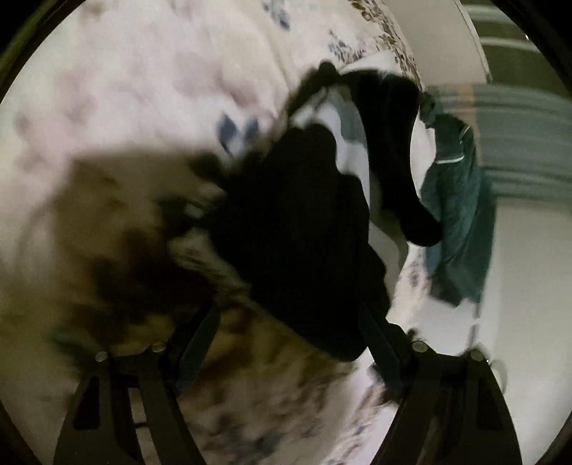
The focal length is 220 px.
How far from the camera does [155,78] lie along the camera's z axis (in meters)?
0.080

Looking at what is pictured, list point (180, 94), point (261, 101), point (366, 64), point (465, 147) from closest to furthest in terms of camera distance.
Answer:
point (180, 94) < point (261, 101) < point (366, 64) < point (465, 147)

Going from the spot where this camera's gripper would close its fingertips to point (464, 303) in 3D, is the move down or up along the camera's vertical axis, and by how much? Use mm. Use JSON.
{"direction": "down", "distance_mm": 285}

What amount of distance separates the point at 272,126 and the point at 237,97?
0.035 meters

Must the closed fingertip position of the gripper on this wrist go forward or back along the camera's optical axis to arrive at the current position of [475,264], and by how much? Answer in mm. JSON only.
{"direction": "forward", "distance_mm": 532}

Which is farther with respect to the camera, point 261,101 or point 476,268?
point 476,268

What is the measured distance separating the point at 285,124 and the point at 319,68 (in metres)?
0.097

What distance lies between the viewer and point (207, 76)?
0.103 m

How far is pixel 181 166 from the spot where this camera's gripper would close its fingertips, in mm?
98

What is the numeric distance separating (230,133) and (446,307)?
1.239 metres

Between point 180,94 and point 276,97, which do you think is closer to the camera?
point 180,94

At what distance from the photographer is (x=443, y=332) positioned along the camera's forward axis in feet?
2.756

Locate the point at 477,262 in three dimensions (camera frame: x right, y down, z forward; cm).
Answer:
(77.5, 7.8, 66.0)

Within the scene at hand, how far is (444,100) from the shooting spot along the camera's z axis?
2.833 feet

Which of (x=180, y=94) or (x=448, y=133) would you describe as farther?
(x=448, y=133)

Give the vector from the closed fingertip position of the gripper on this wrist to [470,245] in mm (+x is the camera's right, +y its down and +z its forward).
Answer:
(714, -25, 522)

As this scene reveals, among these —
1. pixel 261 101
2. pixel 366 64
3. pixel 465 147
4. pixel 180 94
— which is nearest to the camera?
pixel 180 94

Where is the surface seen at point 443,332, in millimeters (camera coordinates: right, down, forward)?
(773, 448, 838)

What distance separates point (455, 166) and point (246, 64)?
0.701 meters

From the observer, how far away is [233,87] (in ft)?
0.385

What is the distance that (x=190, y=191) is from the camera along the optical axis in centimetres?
10.9

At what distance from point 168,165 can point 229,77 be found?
75 millimetres

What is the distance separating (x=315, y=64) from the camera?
172 mm

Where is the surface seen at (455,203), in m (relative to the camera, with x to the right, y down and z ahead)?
(0.558, -0.133, 0.578)

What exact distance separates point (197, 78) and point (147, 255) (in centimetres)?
10.8

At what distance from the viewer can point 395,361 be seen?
0.221 ft

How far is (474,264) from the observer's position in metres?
0.663
